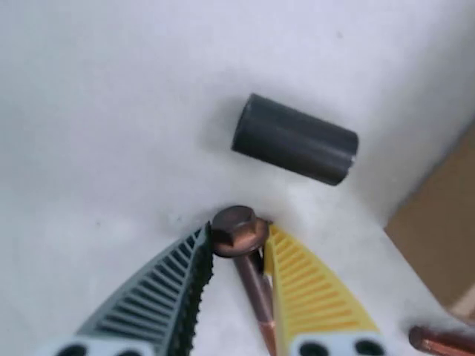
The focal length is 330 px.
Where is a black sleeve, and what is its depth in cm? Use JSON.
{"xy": [295, 138], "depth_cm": 9.7}
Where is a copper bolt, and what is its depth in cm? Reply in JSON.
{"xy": [239, 231], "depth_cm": 11.1}
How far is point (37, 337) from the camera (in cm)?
14.4
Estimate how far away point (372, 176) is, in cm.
11.5
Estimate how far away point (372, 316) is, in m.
0.138
